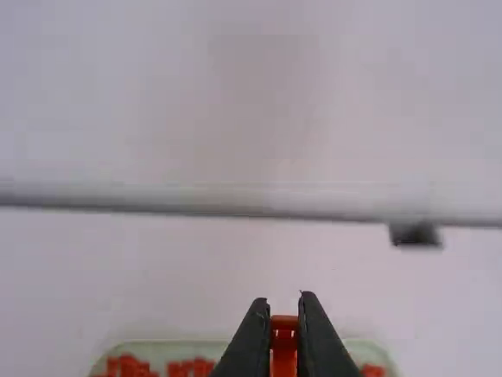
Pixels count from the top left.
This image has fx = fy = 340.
Let me know the depth of the small dark fitting @ (x=415, y=235). [meters]
0.418
Check the length of the small dark fitting @ (x=415, y=235). [meters]
0.064
